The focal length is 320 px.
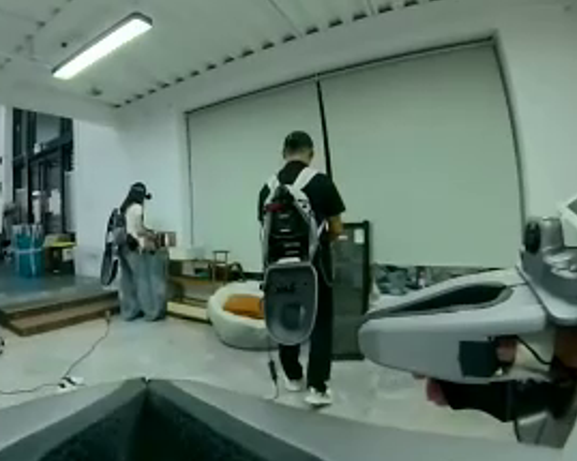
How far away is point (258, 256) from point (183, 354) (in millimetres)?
1658

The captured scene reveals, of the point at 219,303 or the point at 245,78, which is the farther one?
the point at 245,78

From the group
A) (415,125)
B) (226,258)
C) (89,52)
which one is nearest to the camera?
(89,52)

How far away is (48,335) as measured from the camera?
2.498 meters

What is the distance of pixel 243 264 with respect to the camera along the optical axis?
4030mm

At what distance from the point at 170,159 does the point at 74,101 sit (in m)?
1.628

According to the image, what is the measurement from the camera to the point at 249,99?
3894 mm

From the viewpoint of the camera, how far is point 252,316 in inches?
117.95

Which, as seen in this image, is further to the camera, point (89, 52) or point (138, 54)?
point (138, 54)

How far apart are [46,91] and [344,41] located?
142.04 inches

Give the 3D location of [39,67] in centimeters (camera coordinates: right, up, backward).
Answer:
(-253.2, 188.2, -257.3)

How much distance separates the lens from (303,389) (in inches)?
88.25

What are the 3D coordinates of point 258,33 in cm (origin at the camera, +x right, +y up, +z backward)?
(-17.3, 201.7, -312.9)

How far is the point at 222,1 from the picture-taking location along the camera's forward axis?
244.7 cm

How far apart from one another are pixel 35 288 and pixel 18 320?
119.7cm

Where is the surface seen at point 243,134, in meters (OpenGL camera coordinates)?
(-0.502, 1.186, -3.950)

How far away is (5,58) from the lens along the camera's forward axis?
2.228m

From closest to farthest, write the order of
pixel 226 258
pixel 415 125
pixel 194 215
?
pixel 415 125, pixel 226 258, pixel 194 215

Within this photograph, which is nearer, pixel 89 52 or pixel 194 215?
pixel 89 52

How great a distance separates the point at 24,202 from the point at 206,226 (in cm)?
373.1

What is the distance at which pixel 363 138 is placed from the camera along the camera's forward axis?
353.8 cm

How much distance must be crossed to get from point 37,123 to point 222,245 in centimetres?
426.5

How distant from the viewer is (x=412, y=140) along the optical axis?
11.091ft
